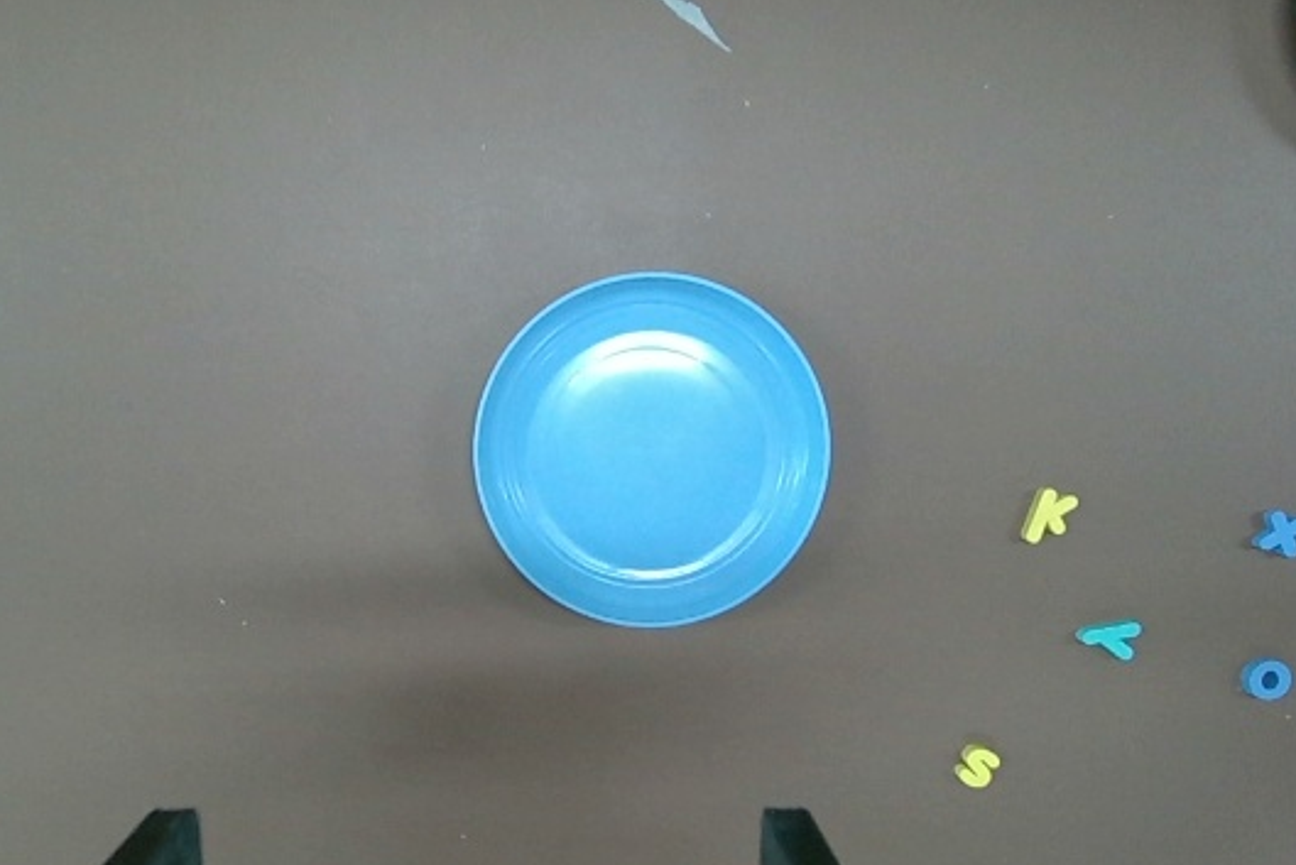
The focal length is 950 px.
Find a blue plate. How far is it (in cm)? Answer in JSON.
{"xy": [652, 425], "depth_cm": 54.5}
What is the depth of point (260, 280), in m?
0.54
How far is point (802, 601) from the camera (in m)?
0.56
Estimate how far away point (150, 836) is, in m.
0.14
